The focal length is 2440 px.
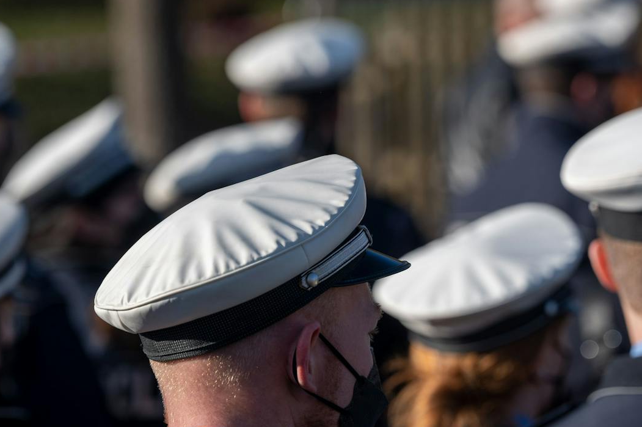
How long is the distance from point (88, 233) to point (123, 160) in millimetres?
384

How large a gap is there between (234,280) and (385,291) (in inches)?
103

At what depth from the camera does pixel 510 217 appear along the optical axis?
6.52 meters

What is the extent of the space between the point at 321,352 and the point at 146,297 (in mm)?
311

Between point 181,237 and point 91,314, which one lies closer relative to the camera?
point 181,237

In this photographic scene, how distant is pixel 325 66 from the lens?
10726 millimetres

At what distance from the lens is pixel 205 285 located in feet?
11.9

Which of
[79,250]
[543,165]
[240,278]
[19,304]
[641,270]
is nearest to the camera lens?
[240,278]

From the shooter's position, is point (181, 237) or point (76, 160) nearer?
point (181, 237)

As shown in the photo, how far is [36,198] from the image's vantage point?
354 inches

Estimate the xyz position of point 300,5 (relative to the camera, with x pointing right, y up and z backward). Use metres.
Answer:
(-0.15, 1.53, -17.94)

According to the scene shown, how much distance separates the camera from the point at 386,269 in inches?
158

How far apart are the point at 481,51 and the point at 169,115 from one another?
3628 millimetres

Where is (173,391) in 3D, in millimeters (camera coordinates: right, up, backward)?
(-229, -276, -3785)

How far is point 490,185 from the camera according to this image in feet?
34.8

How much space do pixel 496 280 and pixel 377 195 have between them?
4.04 m

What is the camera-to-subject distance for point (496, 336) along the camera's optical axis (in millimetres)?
5711

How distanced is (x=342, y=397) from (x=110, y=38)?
97.7 feet

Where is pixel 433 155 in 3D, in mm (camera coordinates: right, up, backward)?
(781, 403, -16916)

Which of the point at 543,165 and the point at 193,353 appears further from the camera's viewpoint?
the point at 543,165

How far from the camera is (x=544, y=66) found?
35.8 feet

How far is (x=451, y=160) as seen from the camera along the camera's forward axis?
15.8 meters

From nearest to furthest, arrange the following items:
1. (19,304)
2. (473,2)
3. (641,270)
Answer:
(641,270), (19,304), (473,2)
